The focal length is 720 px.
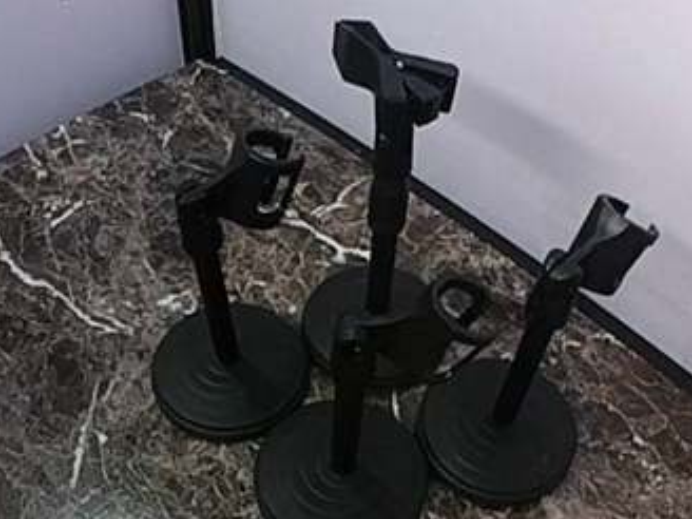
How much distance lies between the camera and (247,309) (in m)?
0.525

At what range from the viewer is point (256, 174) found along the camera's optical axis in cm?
37.9

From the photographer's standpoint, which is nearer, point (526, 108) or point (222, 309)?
point (222, 309)

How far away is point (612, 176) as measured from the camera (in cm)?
51.6

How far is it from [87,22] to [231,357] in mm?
452

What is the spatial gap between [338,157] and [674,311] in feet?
1.095

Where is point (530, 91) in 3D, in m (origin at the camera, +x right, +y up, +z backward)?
(0.142, 0.130, -0.537)

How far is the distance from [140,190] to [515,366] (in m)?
0.382

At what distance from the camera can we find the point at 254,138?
39.8cm

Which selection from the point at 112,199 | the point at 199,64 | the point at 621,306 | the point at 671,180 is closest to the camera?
the point at 671,180

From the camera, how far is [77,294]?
0.551 m

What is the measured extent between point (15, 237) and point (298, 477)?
0.345 metres

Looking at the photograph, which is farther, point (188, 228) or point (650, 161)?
point (650, 161)

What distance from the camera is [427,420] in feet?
1.536

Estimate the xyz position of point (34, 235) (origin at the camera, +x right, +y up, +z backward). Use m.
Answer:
(-0.272, 0.025, -0.595)

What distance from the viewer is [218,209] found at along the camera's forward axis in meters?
0.395

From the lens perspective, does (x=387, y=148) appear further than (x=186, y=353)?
No

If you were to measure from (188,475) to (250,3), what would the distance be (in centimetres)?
51.1

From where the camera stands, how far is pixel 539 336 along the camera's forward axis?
39.3 cm

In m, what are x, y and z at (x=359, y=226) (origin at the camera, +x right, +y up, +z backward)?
(0.012, 0.028, -0.615)

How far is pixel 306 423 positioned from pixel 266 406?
0.100 feet

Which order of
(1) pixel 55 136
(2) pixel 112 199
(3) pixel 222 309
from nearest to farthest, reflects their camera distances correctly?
(3) pixel 222 309 → (2) pixel 112 199 → (1) pixel 55 136

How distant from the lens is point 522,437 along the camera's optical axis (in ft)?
1.505
